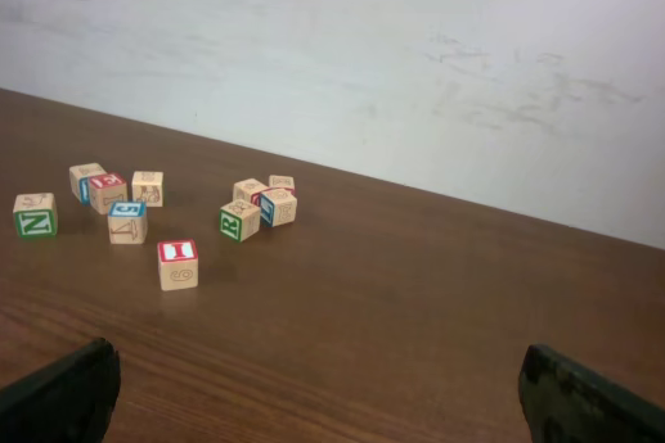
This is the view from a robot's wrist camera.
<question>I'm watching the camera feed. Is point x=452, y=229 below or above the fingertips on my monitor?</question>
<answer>above</answer>
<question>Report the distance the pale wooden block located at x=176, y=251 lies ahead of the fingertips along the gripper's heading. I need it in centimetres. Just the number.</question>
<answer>23.1</answer>
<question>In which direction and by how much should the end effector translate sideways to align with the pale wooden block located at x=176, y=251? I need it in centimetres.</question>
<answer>left: 12.0</answer>
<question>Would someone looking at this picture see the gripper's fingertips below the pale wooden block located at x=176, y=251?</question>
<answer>yes</answer>
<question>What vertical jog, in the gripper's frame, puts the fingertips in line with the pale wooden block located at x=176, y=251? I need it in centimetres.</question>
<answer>down: 10.4</answer>
